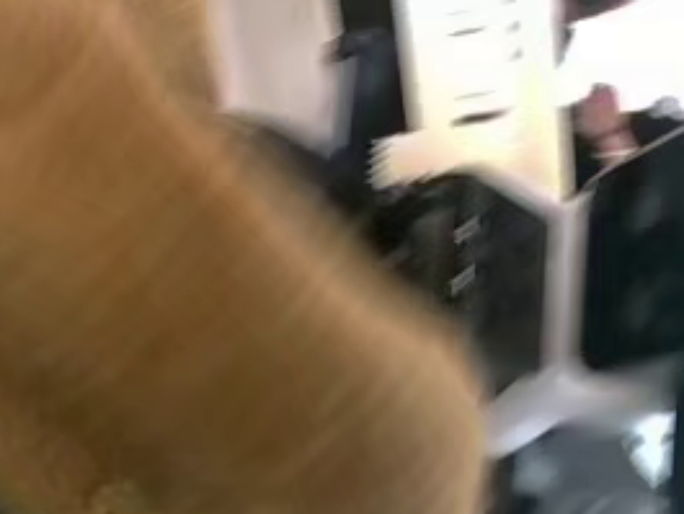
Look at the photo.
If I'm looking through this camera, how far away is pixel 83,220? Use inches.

About 2.8 in.

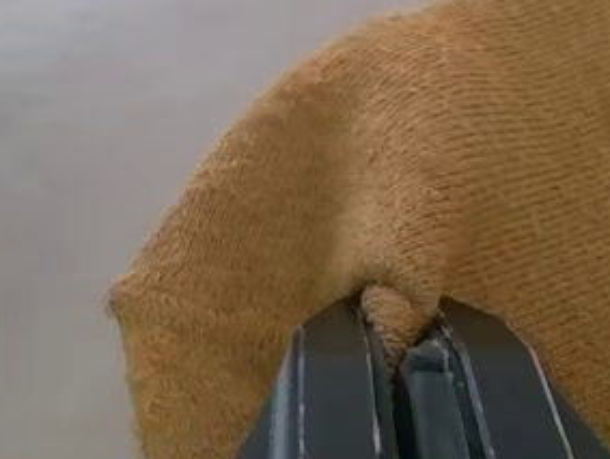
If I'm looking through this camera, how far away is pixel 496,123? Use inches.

About 4.3 in.

